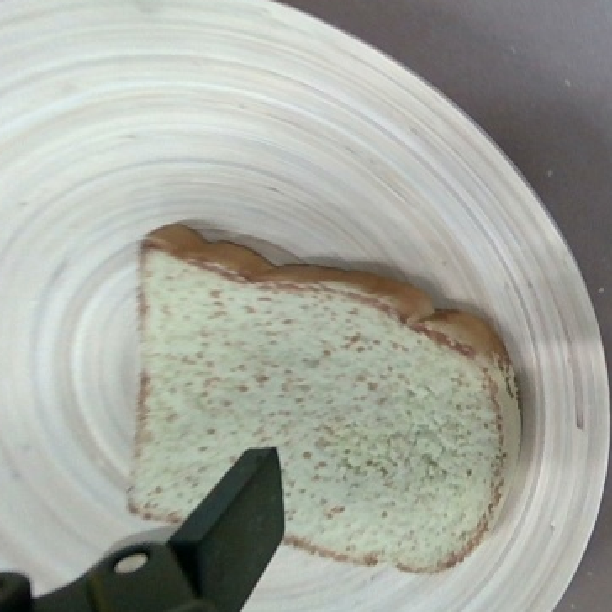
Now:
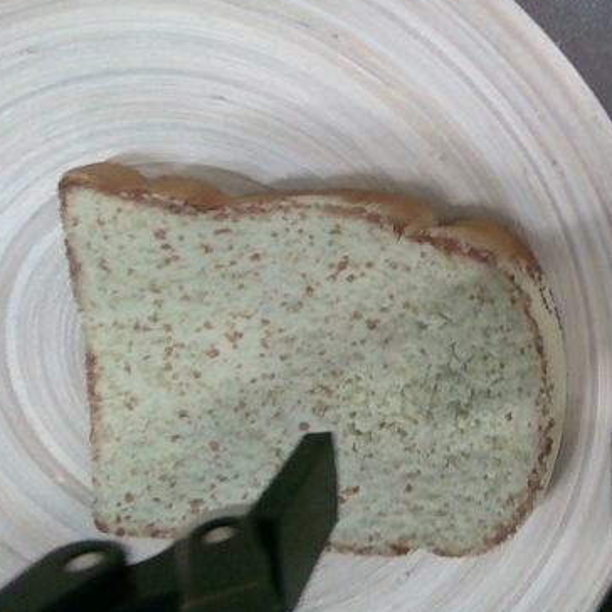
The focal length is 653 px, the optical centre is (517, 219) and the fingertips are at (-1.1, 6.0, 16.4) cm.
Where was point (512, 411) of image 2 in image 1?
[472, 468]
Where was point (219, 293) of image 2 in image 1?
[254, 344]
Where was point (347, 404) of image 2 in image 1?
[343, 443]
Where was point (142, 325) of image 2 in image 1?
[189, 359]
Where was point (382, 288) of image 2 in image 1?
[384, 360]
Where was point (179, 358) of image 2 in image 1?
[215, 389]
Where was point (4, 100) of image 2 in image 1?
[104, 168]
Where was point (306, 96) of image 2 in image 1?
[343, 199]
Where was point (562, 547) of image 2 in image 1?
[499, 575]
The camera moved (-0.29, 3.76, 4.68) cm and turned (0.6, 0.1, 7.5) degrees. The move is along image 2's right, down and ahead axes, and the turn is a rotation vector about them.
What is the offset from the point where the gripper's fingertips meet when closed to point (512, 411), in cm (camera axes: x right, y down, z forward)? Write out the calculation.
Same point in image 1: (472, 468)
Lens distortion: small
Without the rotation = (472, 468) rotated by (-0.6, -0.1, -7.5) degrees = (504, 480)
Shift in y = 480 - 411 = 69 px
Pixels from centre = 480 - 219 = 261 px
Depth = (focal length * move down - pixels from centre * move ahead) / shift = (653 * 3.76 - 261 * 4.68) / 69 = (2455.28 - 1221.48) / 69 = 1233.8 / 69 = 17.9 cm
Right of the camera = (x - centre x) * depth / focal length = (512 - 517) * 17.9 / 653 = -0.1 cm
Down from the camera = (y - centre y) * depth / focal length = (411 - 219) * 17.9 / 653 = 5.3 cm
Offset = (right, down, depth) - fingertips = (-0.1, 5.3, 17.9) - (-1.1, 6.0, 16.4) = (1.0, -0.7, 1.5) cm
Between the fingers? no
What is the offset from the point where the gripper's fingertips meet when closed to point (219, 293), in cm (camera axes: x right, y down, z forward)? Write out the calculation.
Same point in image 1: (254, 344)
Lens distortion: small
Without the rotation = (254, 344) rotated by (-0.6, -0.1, -7.5) degrees = (271, 385)
Shift in y = 385 - 293 = 92 px
Pixels from centre = 385 - 219 = 166 px
Depth = (focal length * move down - pixels from centre * move ahead) / shift = (653 * 3.76 - 166 * 4.68) / 92 = (2455.28 - 776.88) / 92 = 1678.4 / 92 = 18.2 cm
Right of the camera = (x - centre x) * depth / focal length = (219 - 517) * 18.2 / 653 = -8.3 cm
Down from the camera = (y - centre y) * depth / focal length = (293 - 219) * 18.2 / 653 = 2.1 cm
Offset = (right, down, depth) - fingertips = (-8.3, 2.1, 18.2) - (-1.1, 6.0, 16.4) = (-7.2, -3.9, 1.8) cm
Between the fingers? no
